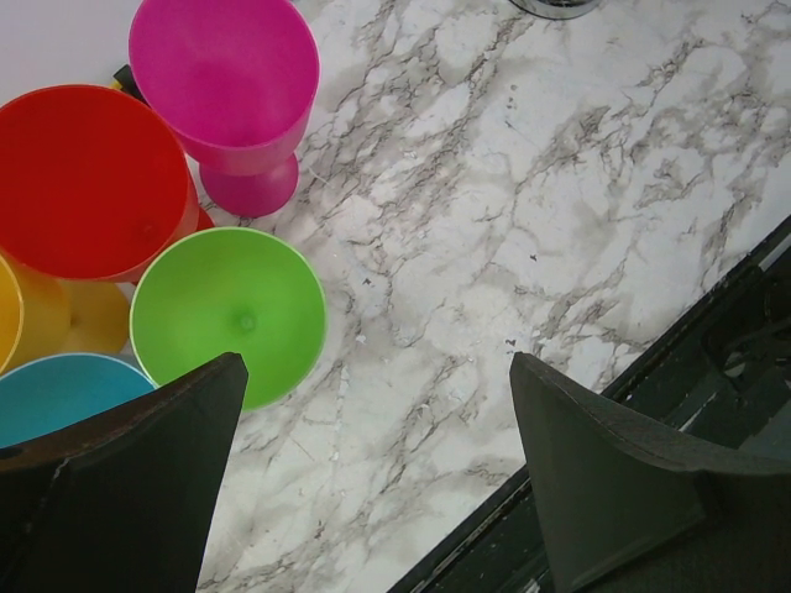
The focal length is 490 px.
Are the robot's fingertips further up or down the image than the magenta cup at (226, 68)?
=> down
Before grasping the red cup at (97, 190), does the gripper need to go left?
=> yes
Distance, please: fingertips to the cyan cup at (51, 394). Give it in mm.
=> 180 mm
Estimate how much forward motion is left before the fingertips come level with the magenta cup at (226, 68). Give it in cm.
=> 20 cm
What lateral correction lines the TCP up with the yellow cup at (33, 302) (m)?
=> 0.15 m to the left
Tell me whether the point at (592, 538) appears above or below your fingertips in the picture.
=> below
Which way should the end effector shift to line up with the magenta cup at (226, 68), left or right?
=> left
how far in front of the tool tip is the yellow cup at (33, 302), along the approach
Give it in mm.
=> 51 mm
